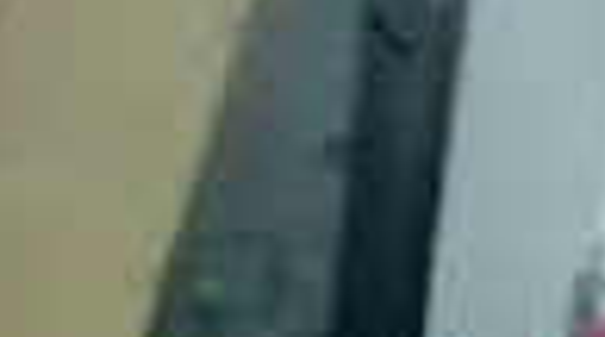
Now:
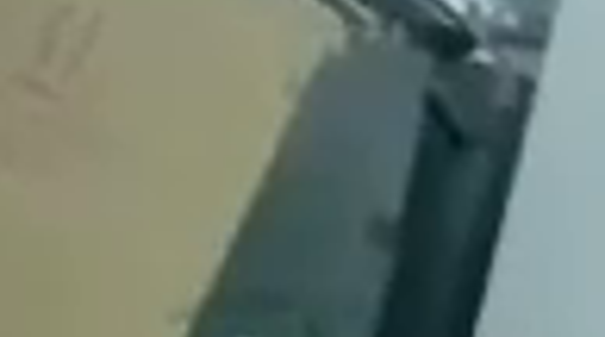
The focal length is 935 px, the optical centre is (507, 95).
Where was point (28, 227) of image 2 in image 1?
out of view
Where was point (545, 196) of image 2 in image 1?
[492, 92]
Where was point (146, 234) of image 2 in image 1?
[95, 207]
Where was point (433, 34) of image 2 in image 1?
out of view
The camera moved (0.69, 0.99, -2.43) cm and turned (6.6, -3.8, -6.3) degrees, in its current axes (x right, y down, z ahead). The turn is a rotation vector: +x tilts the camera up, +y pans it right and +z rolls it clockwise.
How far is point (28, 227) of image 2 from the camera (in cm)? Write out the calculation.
In image 1: out of view, so can't triangulate
Depth ~ 32.8 cm
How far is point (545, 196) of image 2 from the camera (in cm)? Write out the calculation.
In image 1: (492, 92)
Lens distortion: small
Without the rotation = (492, 92) rotated by (-6.6, 3.8, 6.3) degrees = (549, 202)
Disparity in y = 202 - 196 = 6 px, too small to triangulate
Depth ~ 136.6 cm
